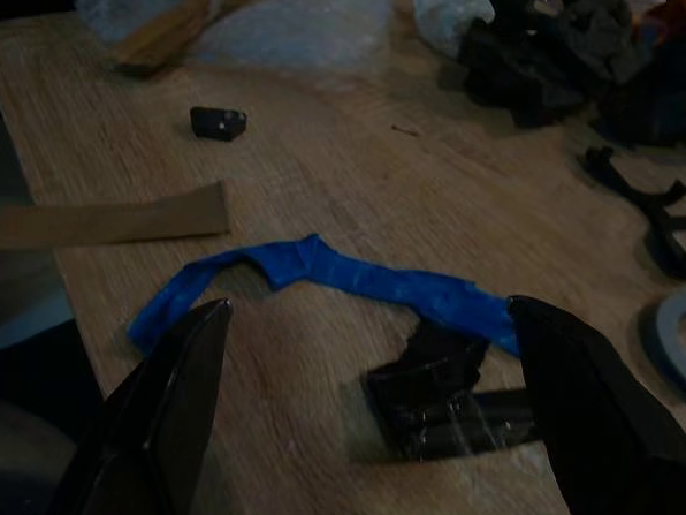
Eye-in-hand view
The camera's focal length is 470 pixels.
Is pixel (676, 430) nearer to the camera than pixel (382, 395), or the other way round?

pixel (676, 430)

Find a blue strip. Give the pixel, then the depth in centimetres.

(336, 277), 21.9 centimeters

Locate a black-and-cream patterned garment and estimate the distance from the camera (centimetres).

Not in the image

